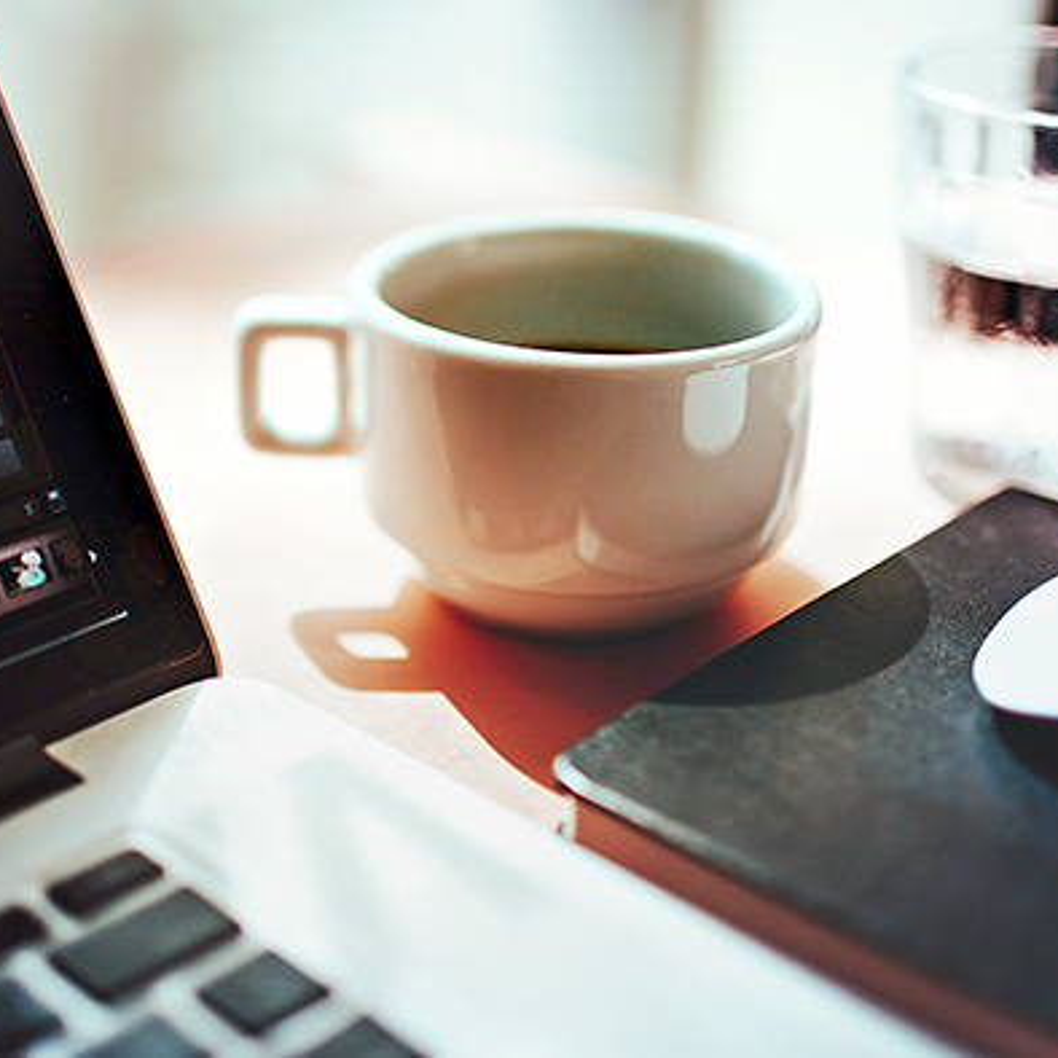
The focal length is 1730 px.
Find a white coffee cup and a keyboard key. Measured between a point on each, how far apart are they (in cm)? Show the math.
White coffee cup: at (565, 409), depth ≈ 28.7 cm
Keyboard key: at (143, 943), depth ≈ 22.1 cm
Difference in the image plane ≈ 9.2 cm
Depth difference = 28.7 - 22.1 = 6.6 cm
Distance = sqrt(difference in the image plane^2 + depth difference^2) = sqrt(9.2^2 + 6.6^2) = 11.3 cm
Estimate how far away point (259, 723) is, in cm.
26.4
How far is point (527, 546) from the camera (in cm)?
29.9
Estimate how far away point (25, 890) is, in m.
0.232
